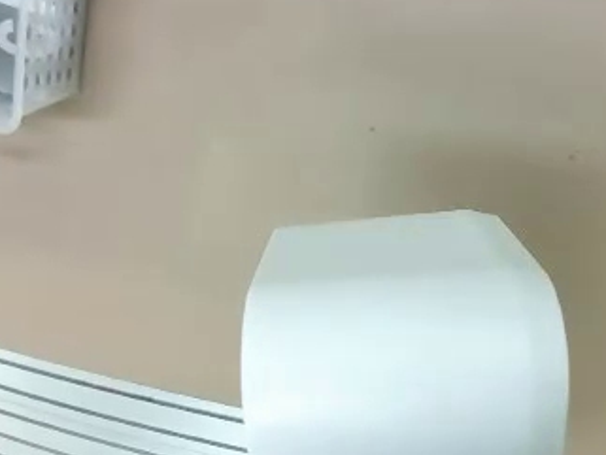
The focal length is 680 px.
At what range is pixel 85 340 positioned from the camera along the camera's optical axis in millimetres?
412

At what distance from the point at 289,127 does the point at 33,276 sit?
191 mm

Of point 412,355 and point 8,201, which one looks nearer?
point 412,355

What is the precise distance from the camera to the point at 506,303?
86 mm

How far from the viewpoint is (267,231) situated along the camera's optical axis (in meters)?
0.37

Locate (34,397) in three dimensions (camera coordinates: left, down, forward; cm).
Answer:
(25.9, 15.9, 60.7)

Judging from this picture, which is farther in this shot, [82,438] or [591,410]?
[82,438]

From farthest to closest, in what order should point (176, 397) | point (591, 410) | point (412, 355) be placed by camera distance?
point (176, 397)
point (591, 410)
point (412, 355)

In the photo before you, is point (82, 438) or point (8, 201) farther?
point (82, 438)

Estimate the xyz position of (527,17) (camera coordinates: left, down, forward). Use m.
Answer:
(-0.108, -0.104, 0.311)

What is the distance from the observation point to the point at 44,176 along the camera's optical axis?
38.7 cm

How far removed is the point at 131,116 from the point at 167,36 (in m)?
0.05

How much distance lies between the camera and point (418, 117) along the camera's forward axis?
0.34 m

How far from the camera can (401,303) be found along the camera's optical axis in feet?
0.29

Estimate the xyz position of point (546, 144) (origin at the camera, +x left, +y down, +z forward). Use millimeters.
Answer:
(-121, -42, 326)

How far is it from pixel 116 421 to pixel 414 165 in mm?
399

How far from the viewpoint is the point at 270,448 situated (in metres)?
0.09

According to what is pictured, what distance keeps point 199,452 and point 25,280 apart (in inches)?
10.01

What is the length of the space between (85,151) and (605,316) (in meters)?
0.30

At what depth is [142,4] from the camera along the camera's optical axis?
348 millimetres

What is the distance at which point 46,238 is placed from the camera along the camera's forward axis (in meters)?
0.40

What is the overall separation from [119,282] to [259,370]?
1.067ft

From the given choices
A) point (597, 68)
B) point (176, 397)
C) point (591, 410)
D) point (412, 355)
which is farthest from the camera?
point (176, 397)
